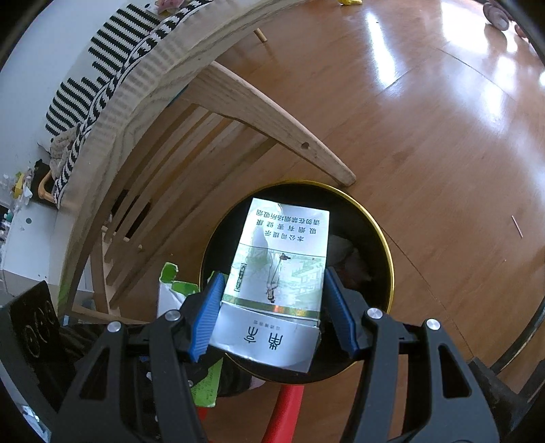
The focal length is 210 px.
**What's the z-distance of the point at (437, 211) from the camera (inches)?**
roughly 16.6 inches

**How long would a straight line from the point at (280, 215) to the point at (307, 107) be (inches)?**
roughly 27.6 inches

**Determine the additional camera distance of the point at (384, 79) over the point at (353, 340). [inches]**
roughly 19.8 inches

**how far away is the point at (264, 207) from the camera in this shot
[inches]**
roughly 5.5 inches

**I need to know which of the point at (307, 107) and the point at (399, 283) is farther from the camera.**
the point at (307, 107)

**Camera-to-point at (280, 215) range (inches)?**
roughly 5.3 inches

